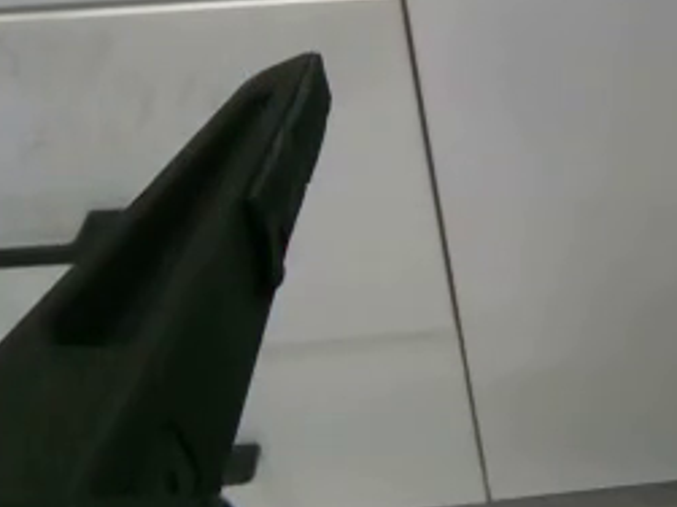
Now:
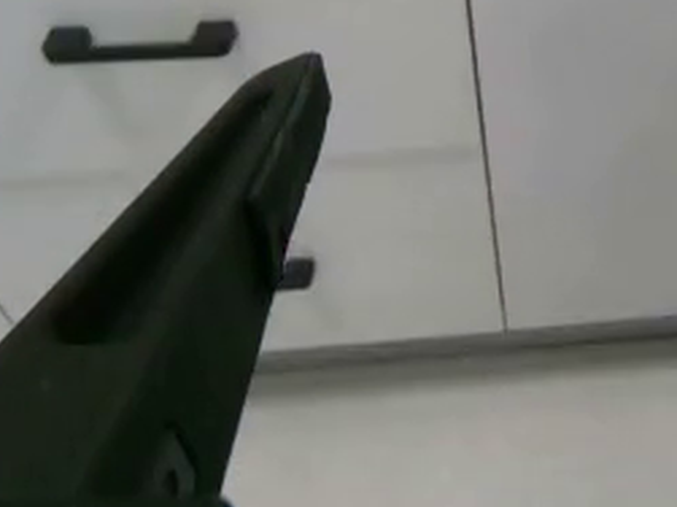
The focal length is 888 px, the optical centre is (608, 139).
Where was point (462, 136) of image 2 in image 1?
[431, 320]
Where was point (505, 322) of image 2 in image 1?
[487, 489]
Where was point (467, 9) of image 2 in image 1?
[433, 187]
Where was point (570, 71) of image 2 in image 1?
[564, 251]
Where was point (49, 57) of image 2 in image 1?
out of view
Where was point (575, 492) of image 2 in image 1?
out of view
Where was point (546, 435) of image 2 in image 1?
out of view
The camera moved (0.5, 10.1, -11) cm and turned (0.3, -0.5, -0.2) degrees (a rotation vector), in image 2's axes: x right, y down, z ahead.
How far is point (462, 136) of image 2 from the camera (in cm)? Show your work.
In image 1: (431, 320)
Lens distortion: small
Corrected for the turn = (431, 320) rotated by (-0.3, 0.5, 0.2) degrees = (438, 324)
Disparity in y = 324 - 136 = 188 px
Pixels from centre = 324 - 139 = 185 px
Depth = (focal length × move down - pixels from centre × move ahead) / disparity = (888 × 10.1 - 185 × (-11)) / 188 = (8968.8 - (-2035)) / 188 = 11003.8 / 188 = 58.5 cm
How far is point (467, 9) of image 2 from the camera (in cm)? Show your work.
In image 1: (433, 187)
Lens distortion: small
Corrected for the turn = (433, 187) rotated by (-0.3, 0.5, 0.2) degrees = (441, 191)
Disparity in y = 191 - 9 = 182 px
Pixels from centre = 191 - 139 = 52 px
Depth = (focal length × move down - pixels from centre × move ahead) / disparity = (888 × 10.1 - 52 × (-11)) / 182 = (8968.8 - (-572)) / 182 = 9540.8 / 182 = 52.4 cm
